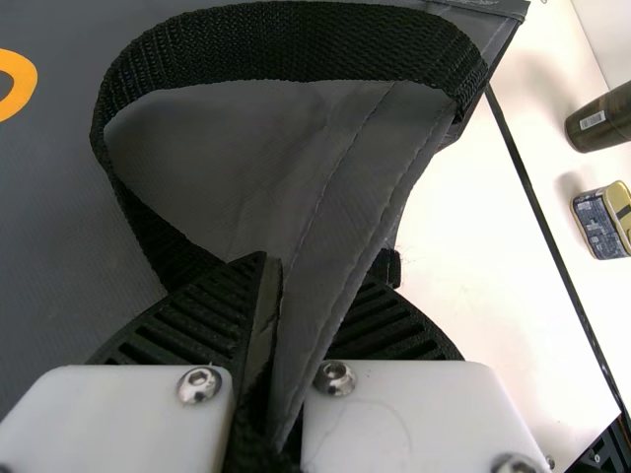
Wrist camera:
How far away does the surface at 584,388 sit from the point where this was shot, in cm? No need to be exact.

43 cm

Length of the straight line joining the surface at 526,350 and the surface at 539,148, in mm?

266 mm

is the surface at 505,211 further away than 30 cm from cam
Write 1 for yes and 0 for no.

1

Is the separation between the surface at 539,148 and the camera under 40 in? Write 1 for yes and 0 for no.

1

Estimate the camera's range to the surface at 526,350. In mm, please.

414 mm

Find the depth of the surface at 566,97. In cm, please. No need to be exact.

56 cm

